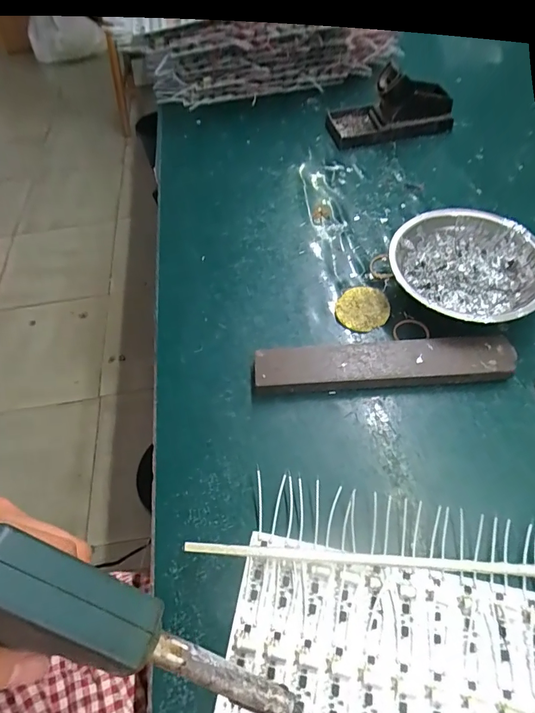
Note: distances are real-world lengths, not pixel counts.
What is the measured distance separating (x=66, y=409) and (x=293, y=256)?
41.81 inches

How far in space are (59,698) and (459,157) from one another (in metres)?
0.630

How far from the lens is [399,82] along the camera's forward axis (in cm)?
45.6

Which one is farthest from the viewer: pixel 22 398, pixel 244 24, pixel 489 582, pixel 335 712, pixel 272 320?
pixel 22 398

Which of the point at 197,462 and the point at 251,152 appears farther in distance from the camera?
the point at 251,152

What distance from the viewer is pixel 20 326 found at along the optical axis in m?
1.459

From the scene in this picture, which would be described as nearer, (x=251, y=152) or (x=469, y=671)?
(x=469, y=671)

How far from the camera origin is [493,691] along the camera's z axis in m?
0.221

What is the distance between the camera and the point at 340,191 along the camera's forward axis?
1.481ft

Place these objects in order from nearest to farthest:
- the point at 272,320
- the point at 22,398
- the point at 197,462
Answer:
the point at 197,462 < the point at 272,320 < the point at 22,398

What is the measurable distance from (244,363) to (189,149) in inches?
14.94

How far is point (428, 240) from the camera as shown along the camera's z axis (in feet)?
1.247

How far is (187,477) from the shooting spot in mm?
297

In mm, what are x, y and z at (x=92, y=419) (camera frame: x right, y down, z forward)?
(-530, 190, 1238)

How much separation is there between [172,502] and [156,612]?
112mm

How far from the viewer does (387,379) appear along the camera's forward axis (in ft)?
1.026

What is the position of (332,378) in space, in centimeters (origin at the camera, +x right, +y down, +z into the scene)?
(5.0, 1.7, 31.5)

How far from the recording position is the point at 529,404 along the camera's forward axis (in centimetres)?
31.0

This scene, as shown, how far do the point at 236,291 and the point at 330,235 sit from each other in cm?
11.4

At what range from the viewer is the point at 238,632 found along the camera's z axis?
24.0 cm

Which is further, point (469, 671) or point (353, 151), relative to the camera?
point (353, 151)

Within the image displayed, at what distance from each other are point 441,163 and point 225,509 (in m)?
0.444

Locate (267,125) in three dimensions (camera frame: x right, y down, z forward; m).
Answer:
(0.000, -0.296, 0.524)
